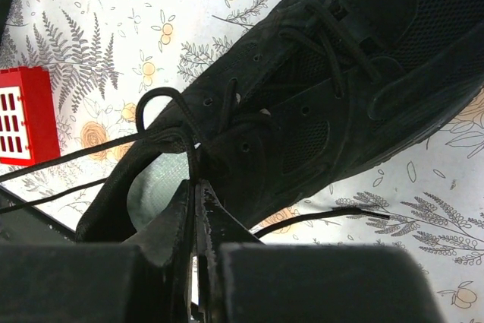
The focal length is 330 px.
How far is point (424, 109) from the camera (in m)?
0.14
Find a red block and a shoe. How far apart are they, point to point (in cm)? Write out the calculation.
Red block: pixel (18, 87), depth ~ 31.9 cm
Shoe: pixel (378, 49), depth ~ 13.3 cm
Offset in the image plane ~ 24.9 cm
Depth offset = 31.9 - 13.3 = 18.6 cm
Total distance = sqrt(offset in the image plane**2 + depth offset**2) = sqrt(24.9**2 + 18.6**2) = 31.1 cm
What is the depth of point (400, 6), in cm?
12.6
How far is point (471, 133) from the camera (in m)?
0.18
